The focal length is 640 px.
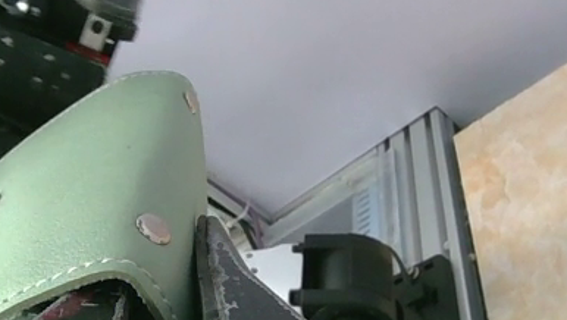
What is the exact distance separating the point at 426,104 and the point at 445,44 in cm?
8.1

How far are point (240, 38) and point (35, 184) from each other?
61.3 centimetres

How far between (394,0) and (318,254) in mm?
309

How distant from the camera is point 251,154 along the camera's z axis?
2.754ft

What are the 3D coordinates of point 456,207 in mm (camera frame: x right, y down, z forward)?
(164, 46, 646)

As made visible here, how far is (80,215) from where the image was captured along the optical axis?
114 mm

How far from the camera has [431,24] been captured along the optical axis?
69.1cm

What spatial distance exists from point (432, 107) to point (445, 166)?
0.333 ft

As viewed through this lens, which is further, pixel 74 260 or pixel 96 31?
pixel 96 31

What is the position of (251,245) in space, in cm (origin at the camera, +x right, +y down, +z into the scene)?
(-4.6, 11.7, 87.7)

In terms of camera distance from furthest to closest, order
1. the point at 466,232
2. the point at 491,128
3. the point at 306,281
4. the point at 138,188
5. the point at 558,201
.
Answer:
the point at 491,128
the point at 466,232
the point at 558,201
the point at 306,281
the point at 138,188

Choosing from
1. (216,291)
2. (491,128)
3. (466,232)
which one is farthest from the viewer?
(491,128)

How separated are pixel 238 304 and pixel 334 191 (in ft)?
2.416

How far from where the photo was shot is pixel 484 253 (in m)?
0.587

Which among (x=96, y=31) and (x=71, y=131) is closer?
(x=71, y=131)

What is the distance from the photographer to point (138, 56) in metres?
0.748

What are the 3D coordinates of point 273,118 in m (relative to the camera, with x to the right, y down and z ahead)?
(-0.014, -0.052, 0.794)

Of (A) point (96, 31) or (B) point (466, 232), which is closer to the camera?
(A) point (96, 31)

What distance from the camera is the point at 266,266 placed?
50.1 cm

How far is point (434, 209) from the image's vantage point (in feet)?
2.177

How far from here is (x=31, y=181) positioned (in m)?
0.127

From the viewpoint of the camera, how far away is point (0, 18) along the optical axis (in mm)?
241

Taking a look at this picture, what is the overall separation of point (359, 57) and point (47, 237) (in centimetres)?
64.4
